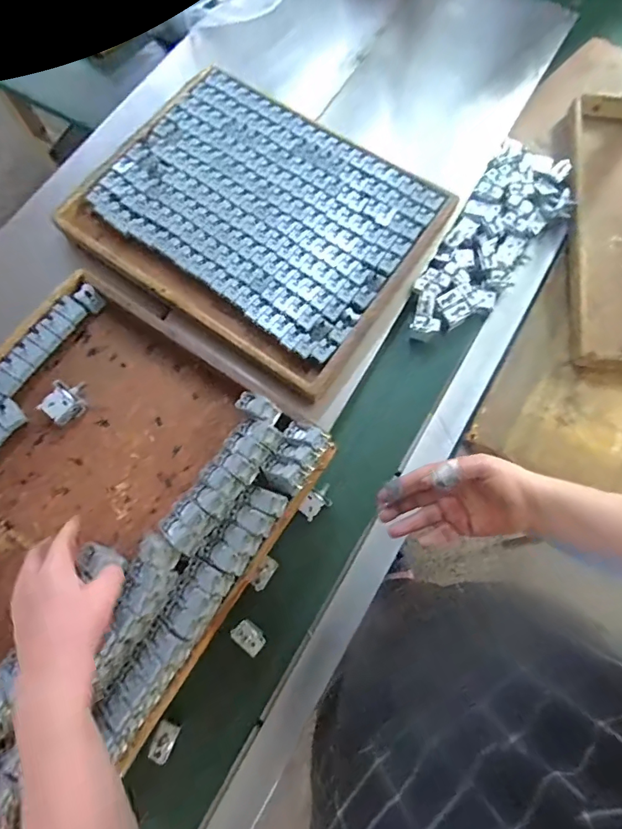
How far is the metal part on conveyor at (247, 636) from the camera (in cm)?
55.9
